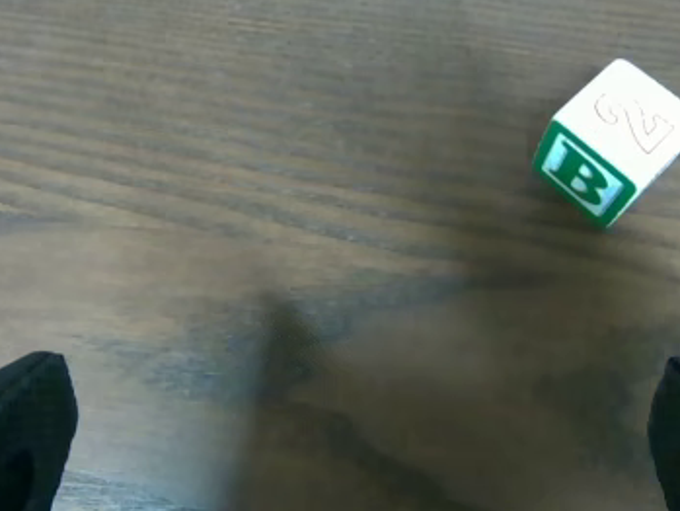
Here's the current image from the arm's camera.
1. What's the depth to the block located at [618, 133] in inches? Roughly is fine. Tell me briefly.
Roughly 7 inches from the viewpoint.
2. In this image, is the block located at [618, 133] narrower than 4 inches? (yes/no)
yes
